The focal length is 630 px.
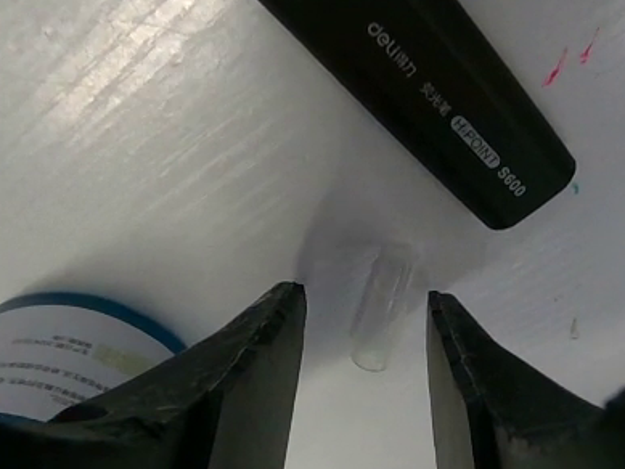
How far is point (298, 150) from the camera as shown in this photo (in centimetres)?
14.0

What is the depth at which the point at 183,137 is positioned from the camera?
0.14 metres

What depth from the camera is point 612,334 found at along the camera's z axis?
0.520 feet

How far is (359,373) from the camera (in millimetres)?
170

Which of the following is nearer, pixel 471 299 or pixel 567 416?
pixel 567 416

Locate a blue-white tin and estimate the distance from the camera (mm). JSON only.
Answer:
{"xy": [36, 349], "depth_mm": 144}

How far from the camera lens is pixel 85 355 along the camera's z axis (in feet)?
0.47

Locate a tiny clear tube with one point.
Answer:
[378,309]

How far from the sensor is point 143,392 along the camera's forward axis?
0.09 metres

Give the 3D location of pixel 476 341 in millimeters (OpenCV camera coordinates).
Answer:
(28, 18, 104)

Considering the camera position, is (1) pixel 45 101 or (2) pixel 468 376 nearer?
(2) pixel 468 376

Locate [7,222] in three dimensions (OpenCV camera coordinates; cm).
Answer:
(-7.0, -0.3, 15.5)

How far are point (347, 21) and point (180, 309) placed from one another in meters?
0.09

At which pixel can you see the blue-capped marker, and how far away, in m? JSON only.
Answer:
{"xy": [388, 50], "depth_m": 0.114}

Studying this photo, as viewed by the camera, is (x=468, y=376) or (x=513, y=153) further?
(x=513, y=153)

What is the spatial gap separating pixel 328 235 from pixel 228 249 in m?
0.02

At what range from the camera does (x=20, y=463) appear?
4.6cm

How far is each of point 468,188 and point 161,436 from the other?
8.5cm

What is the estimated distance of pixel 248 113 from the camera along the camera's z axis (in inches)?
5.38

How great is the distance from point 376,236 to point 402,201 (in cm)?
1.1
